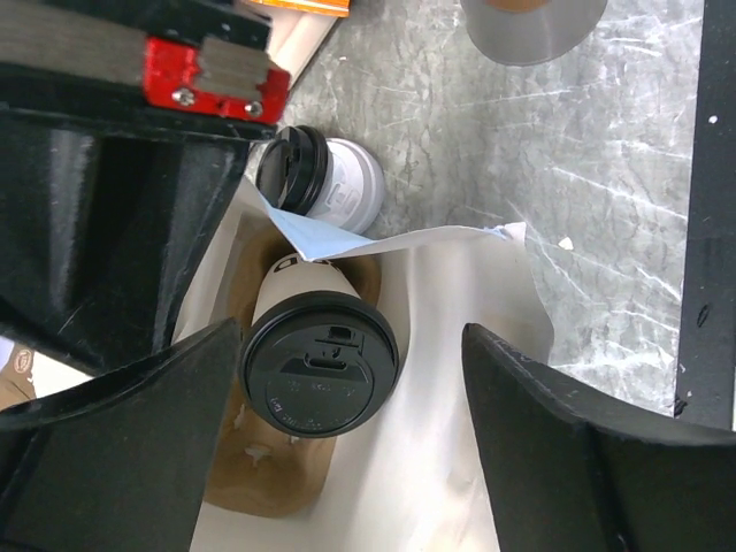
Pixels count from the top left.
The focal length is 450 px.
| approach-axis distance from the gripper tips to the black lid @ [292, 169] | 22.4 cm. |
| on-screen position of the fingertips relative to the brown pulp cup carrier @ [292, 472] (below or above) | Above. |
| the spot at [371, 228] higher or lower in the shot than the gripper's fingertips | Higher. |
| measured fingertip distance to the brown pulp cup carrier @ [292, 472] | 25.3 cm. |
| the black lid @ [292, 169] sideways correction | 5.8 cm left. |
